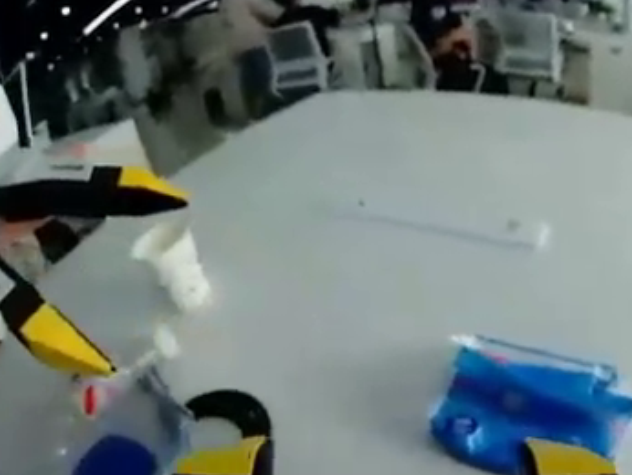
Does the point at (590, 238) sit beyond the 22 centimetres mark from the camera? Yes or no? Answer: yes
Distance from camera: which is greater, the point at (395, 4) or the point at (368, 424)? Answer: point at (395, 4)
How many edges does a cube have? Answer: A cube has twelve edges.
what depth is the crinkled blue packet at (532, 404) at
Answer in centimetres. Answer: 20.4
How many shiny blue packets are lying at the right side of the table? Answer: Just one.
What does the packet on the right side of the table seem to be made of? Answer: It seems to be made of thin, shiny plastic.
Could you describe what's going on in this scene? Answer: A pale tabletop holds a few scattered items, including a shiny packet, some white cups and a clear bag, with black and yellow gripper tips reaching in from the edges. Behind the table is a blurry indoor space with chairs and what look like people sitting.
